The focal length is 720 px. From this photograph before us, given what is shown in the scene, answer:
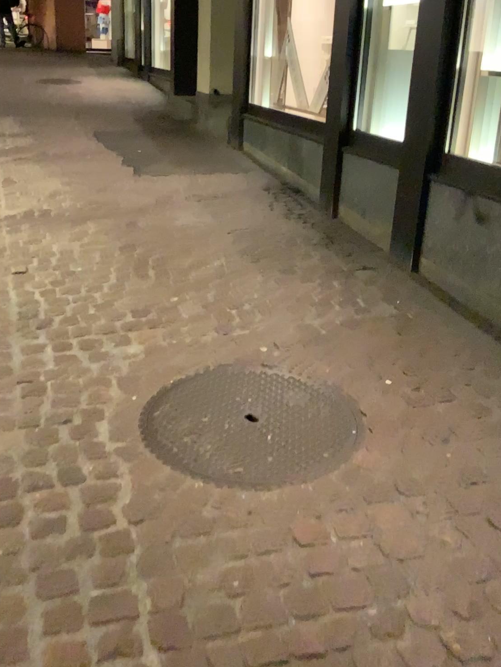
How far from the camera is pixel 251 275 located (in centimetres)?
354

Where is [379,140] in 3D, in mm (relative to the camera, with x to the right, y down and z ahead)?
(735, -1098, 4066)

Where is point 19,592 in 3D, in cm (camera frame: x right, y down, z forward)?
(-53, 60, 166)

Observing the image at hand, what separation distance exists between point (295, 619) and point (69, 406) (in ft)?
3.63

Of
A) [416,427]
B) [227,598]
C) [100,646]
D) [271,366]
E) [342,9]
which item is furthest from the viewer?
[342,9]

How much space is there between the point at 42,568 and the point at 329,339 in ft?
5.00

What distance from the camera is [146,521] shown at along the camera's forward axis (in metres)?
1.90

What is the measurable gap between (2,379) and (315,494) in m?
1.19

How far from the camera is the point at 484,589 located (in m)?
1.72

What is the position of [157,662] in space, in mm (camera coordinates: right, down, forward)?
(-193, 682, 1506)

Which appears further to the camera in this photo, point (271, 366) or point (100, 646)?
point (271, 366)

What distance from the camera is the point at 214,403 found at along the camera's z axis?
2.46 meters

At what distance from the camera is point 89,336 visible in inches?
112

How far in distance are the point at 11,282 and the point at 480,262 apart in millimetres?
2112

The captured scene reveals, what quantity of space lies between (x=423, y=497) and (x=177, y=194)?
3.31m

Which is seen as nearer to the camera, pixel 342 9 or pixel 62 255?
pixel 62 255

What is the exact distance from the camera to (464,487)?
2.07m

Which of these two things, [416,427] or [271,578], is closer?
[271,578]

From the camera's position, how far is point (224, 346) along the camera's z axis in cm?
283

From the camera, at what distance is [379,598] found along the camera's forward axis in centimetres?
168

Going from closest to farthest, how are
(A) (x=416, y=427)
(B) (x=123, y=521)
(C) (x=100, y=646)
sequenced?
(C) (x=100, y=646), (B) (x=123, y=521), (A) (x=416, y=427)

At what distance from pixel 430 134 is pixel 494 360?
1239 mm

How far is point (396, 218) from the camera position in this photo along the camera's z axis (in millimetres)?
3769
